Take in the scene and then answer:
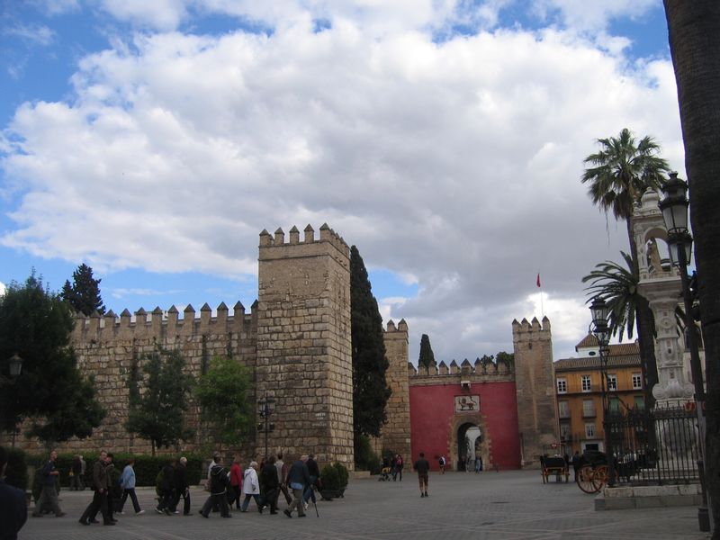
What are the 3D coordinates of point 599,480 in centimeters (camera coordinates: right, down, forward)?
(560, 490, 1681)

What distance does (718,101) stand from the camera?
5645 millimetres

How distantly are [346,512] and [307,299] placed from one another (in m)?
15.5

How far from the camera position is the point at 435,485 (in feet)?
83.0

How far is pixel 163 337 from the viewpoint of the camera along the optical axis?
33.1 meters

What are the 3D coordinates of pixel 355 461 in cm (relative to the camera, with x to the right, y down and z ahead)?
(-24, 920, 3469)

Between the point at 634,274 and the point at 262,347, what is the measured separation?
14.8m

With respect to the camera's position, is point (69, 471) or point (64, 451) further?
point (64, 451)

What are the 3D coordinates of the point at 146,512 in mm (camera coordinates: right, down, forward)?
(-4662, 5290, 15719)

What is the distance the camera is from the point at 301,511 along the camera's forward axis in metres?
14.0

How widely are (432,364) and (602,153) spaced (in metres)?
18.7

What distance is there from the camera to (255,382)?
30.4 meters

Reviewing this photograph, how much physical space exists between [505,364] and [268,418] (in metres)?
16.4

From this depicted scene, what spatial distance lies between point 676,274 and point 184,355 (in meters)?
22.7

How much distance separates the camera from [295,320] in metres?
29.8

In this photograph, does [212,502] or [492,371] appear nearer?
[212,502]

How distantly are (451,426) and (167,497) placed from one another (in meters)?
26.8

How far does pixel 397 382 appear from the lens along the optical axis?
40781mm

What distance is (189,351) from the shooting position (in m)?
32.5

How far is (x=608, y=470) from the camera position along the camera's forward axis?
12.9 m

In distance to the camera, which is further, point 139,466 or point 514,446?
point 514,446

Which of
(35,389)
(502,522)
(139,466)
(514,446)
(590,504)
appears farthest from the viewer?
(514,446)

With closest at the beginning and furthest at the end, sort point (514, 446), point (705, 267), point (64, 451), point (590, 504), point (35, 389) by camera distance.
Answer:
point (705, 267)
point (590, 504)
point (35, 389)
point (64, 451)
point (514, 446)
